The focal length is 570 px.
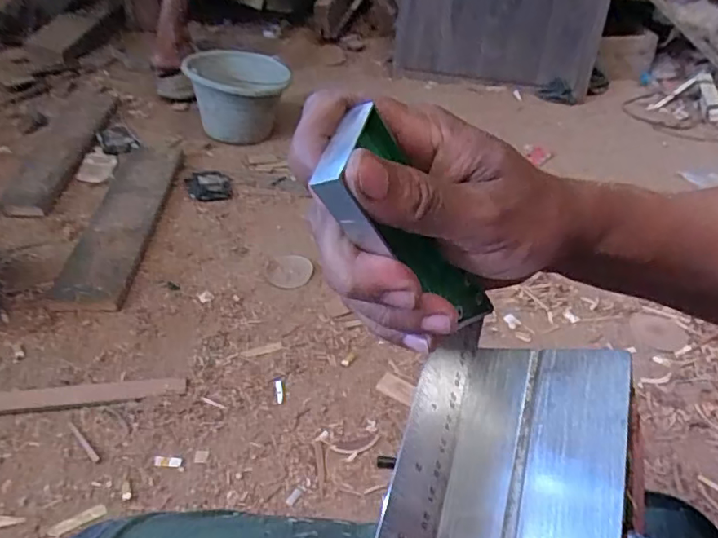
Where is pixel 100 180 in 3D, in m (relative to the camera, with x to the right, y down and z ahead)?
(-0.587, -0.201, 1.296)

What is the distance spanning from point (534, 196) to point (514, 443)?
9.7cm

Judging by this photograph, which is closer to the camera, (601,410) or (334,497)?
(601,410)

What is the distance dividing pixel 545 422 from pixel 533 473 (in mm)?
21

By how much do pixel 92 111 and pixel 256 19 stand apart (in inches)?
38.62

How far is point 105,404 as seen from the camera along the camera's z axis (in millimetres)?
787

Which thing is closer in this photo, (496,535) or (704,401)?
(496,535)

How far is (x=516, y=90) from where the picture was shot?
6.620ft

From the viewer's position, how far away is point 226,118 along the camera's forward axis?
4.884ft

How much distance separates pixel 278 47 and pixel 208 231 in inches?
55.16

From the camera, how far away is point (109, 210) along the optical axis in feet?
3.77

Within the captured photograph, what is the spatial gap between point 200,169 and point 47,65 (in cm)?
96.3

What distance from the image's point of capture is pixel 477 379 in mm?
251

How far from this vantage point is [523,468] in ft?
0.72

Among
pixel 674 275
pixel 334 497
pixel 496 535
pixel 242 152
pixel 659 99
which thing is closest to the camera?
pixel 496 535

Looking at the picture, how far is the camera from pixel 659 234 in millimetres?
281

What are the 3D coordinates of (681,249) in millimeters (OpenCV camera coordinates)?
(162, -10, 287)

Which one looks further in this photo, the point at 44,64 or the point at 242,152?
the point at 44,64

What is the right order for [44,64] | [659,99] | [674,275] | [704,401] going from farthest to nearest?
[659,99]
[44,64]
[704,401]
[674,275]

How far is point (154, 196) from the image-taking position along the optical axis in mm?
1225

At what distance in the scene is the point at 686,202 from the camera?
300mm

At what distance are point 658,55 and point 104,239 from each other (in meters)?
2.17

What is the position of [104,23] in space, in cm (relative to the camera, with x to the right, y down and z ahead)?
(-90.7, -87.8, 203.4)
